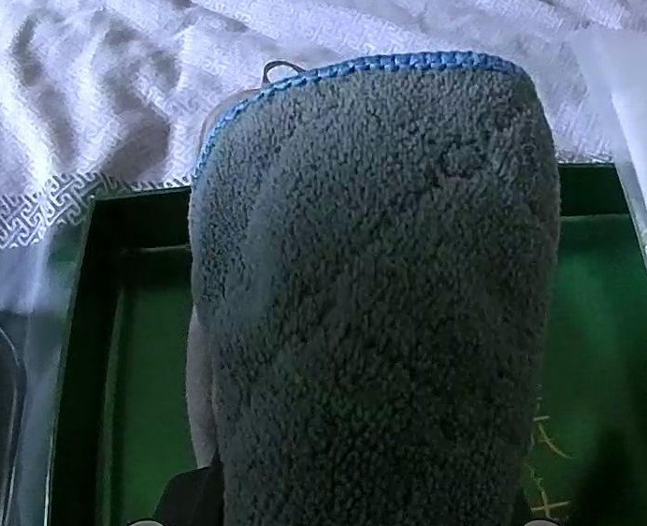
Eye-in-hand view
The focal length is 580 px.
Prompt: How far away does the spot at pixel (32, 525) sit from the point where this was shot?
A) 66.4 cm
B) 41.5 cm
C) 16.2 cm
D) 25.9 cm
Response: C) 16.2 cm

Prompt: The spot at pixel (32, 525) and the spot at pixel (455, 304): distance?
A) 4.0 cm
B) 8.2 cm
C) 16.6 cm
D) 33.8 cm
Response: C) 16.6 cm

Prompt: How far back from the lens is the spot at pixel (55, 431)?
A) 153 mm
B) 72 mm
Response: A) 153 mm

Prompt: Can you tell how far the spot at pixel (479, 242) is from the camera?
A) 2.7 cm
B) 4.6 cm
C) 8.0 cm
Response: C) 8.0 cm

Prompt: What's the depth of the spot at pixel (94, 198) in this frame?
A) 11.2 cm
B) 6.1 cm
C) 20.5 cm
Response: C) 20.5 cm

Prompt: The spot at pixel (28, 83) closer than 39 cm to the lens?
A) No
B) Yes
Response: B) Yes

